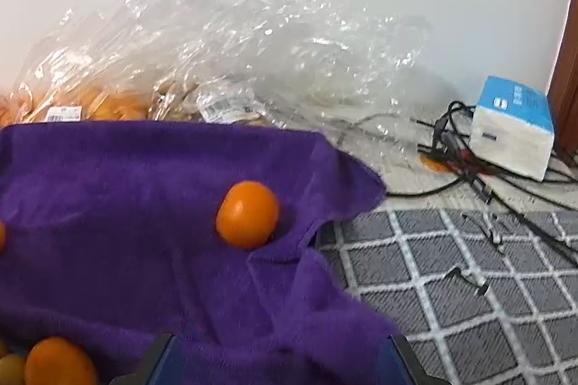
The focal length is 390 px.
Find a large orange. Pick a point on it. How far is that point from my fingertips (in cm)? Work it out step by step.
Where the fingertips would meet: at (285, 350), depth: about 12.9 cm
Large orange: at (250, 208), depth: about 24.1 cm
Forward = object depth - fingertip depth = 24.1 - 12.9 = 11.2 cm
Right of the fingertips: about -2.1 cm
Down from the fingertips: about -5.7 cm
Distance = sqrt(forward^2 + right^2 + down^2) = sqrt(11.2^2 + (-2.1)^2 + (-5.7)^2) = 12.7 cm
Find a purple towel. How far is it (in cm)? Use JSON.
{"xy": [113, 257], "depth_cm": 24.9}
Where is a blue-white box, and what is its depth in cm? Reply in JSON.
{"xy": [511, 128], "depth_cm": 32.8}
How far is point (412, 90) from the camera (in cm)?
45.9
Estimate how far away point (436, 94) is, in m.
0.464
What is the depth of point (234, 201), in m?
0.245
